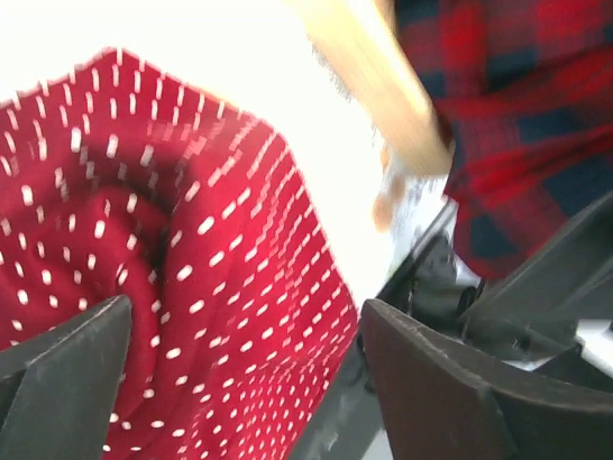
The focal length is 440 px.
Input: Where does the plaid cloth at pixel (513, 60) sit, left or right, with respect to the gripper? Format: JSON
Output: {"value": "right"}
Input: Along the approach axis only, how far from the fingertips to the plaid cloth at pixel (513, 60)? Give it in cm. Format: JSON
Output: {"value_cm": 26.6}
